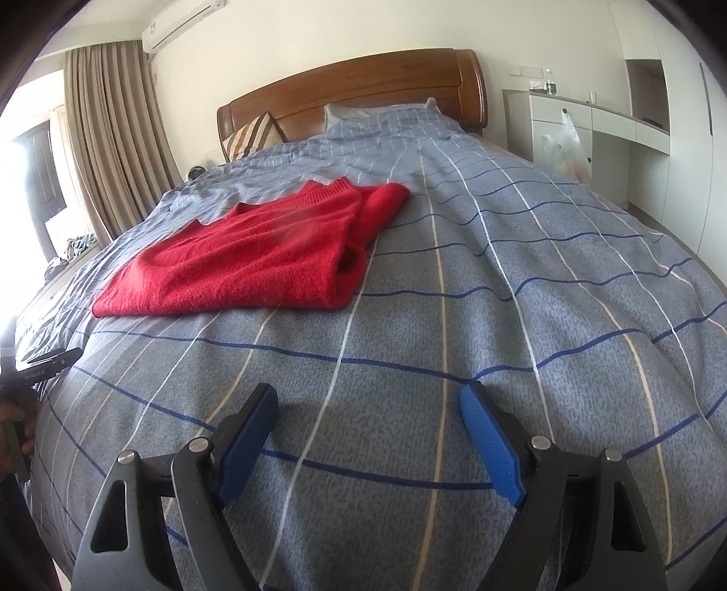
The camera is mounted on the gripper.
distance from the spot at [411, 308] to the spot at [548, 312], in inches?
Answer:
2.8 inches
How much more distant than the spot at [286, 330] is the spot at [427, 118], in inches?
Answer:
37.4 inches
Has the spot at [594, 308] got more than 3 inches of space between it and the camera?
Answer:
yes
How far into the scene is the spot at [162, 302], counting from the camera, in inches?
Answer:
7.1 inches
